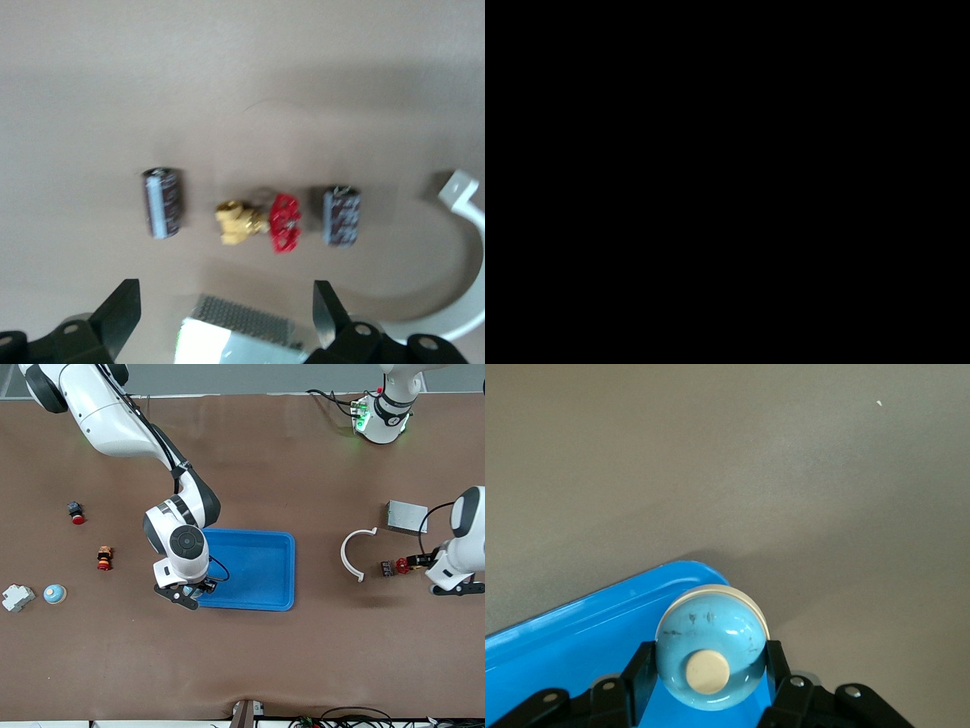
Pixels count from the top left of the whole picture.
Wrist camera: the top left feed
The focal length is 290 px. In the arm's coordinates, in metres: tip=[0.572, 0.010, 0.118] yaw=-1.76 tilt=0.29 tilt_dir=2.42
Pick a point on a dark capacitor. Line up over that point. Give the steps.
Dark capacitor: at (161, 203)
Going straight down, the gripper lands at: (250, 217)
Error right in the picture ≈ -0.078 m
Error up in the picture ≈ 0.014 m
Picture right, in the arm's axes = (cos(yaw), sin(yaw)) = (cos(-1.76), sin(-1.76)) = (-0.188, -0.982)
Picture up, in the arm's axes = (-sin(yaw), cos(yaw)) = (0.982, -0.188)
Move = error right · picture right + error up · picture up = -0.078 · (-0.188, -0.982) + 0.014 · (0.982, -0.188) = (0.028, 0.074) m
Goal = tip + move = (0.572, 0.010) + (0.028, 0.074) = (0.600, 0.084) m
Distance to move = √(0.028² + 0.074²) = 0.079 m
Already lined up (within 0.02 m)? 0.079 ≥ 0.02, so no
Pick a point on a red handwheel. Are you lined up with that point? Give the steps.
Red handwheel: at (285, 223)
Going straight down, the gripper lands at: (250, 217)
Error right in the picture ≈ 0.032 m
Error up in the picture ≈ 0.005 m, ignoring height (the point only appears below the landing spot because of the viewpoint)
Picture right, in the arm's axes = (cos(yaw), sin(yaw)) = (cos(-1.76), sin(-1.76)) = (-0.188, -0.982)
Picture up, in the arm's axes = (-sin(yaw), cos(yaw)) = (0.982, -0.188)
Move = error right · picture right + error up · picture up = 0.032 · (-0.188, -0.982) + 0.005 · (0.982, -0.188) = (-0.001, -0.032) m
Goal = tip + move = (0.572, 0.010) + (-0.001, -0.032) = (0.571, -0.022) m
Distance to move = √((-0.001)² + (-0.032)²) = 0.032 m
Lined up (within 0.02 m)? 0.032 ≥ 0.02, so no
